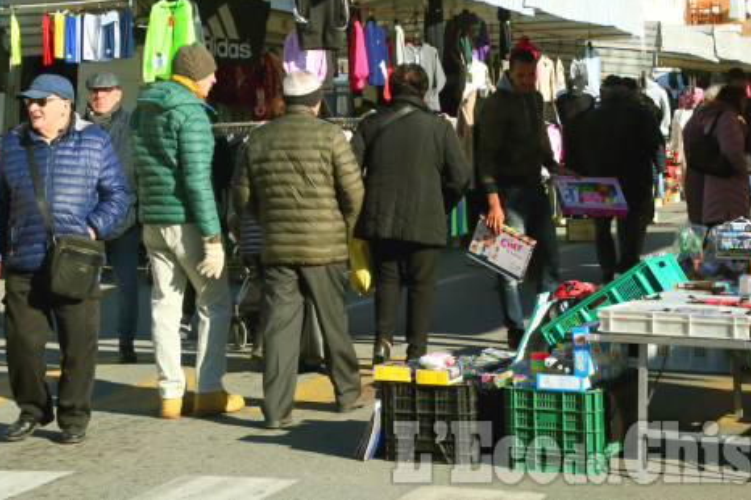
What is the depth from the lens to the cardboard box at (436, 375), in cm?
671.1
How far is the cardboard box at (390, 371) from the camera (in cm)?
678.1
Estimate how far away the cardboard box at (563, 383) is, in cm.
641.8
